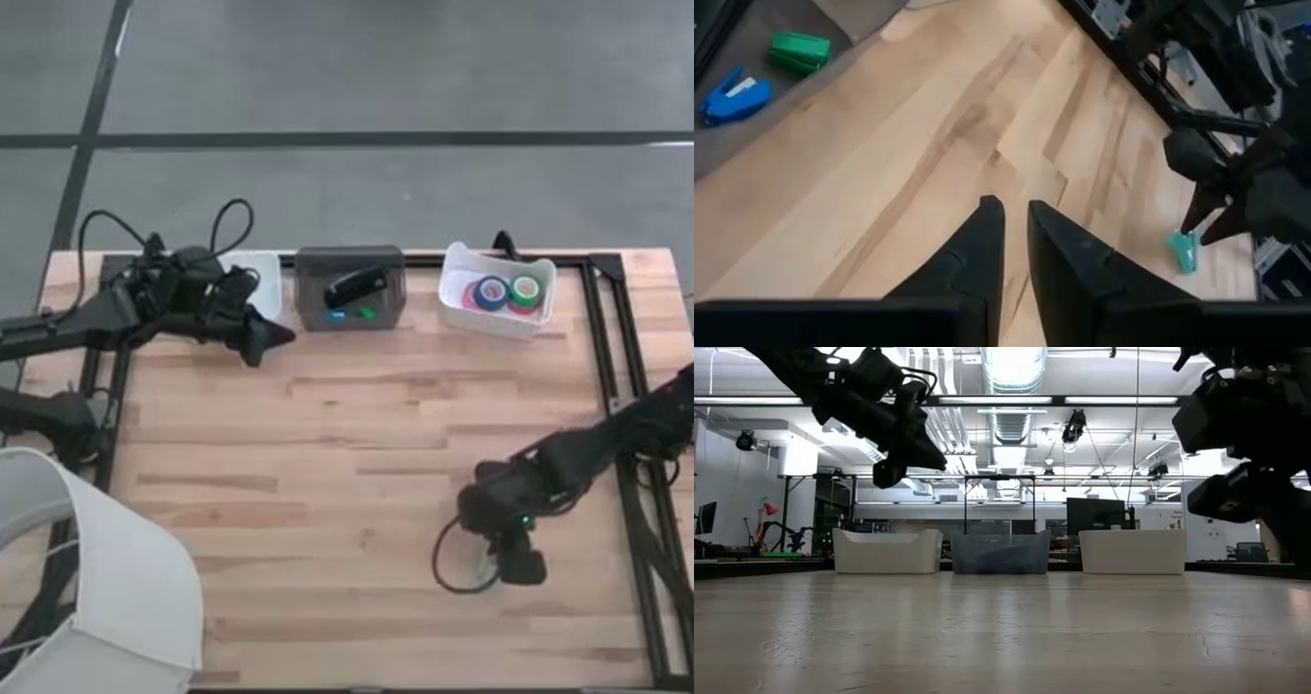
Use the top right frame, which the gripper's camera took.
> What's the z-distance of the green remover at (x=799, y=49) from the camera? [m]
0.29 metres
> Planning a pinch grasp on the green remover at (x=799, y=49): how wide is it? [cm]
4 centimetres
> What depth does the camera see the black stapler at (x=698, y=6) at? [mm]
238 millimetres
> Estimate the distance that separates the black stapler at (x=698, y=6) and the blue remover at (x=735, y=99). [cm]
6 centimetres
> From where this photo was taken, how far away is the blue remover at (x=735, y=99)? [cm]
25 centimetres
